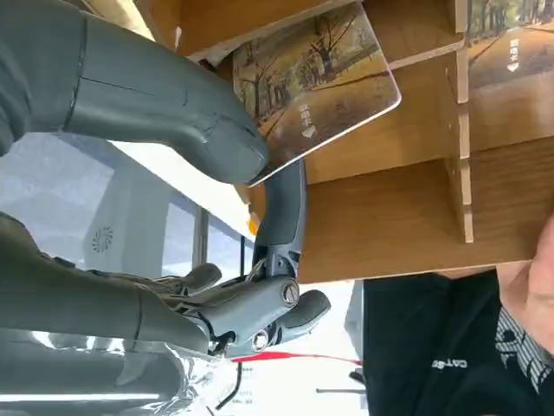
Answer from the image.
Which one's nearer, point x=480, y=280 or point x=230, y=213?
point x=230, y=213
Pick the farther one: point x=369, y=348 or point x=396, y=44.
point x=369, y=348
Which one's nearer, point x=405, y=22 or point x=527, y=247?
point x=405, y=22
